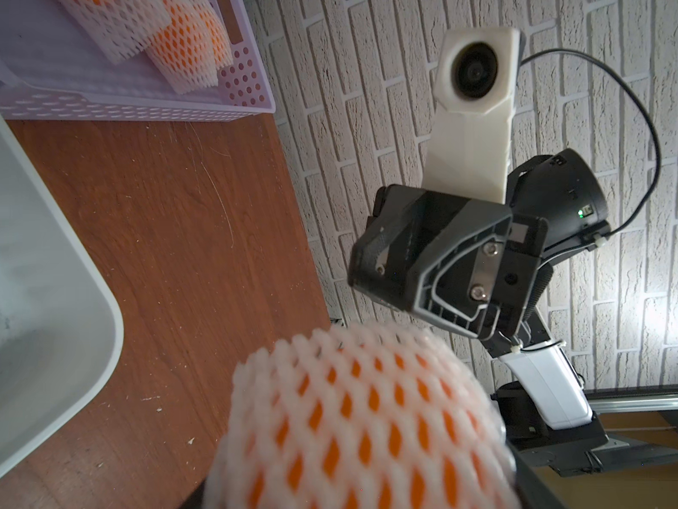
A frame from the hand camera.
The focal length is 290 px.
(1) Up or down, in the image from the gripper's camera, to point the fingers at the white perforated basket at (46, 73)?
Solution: The gripper should go up.
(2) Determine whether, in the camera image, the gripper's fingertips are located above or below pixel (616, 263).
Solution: The gripper's fingertips appear below pixel (616, 263) in the camera image.
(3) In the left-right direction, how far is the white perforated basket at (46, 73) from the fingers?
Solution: Maybe 10.6 inches left.
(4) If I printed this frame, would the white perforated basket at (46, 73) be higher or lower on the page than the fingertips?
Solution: In the frame, the white perforated basket at (46, 73) appears higher than the fingertips.
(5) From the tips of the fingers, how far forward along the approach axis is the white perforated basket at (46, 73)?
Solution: Looks like 8.5 inches.
